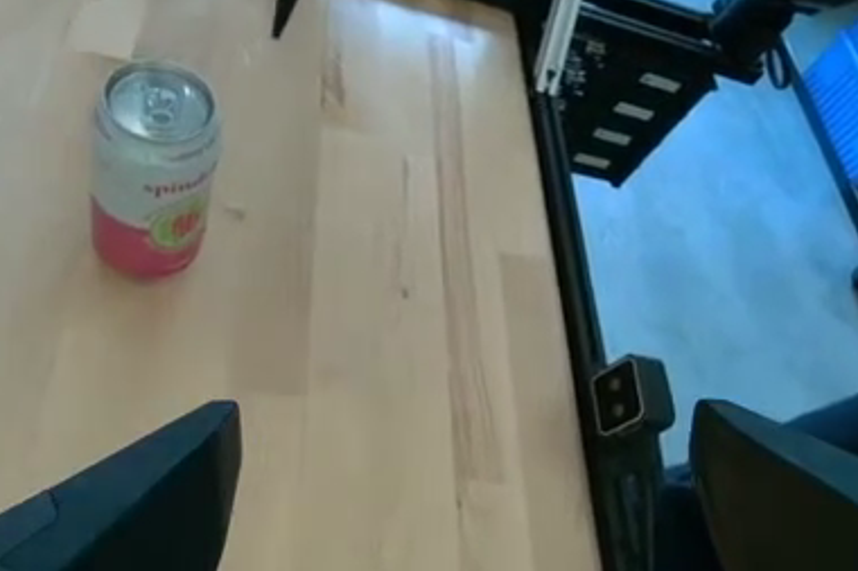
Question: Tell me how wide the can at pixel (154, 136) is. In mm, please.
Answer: Approx. 60 mm

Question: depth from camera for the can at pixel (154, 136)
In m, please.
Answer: Approx. 0.348 m

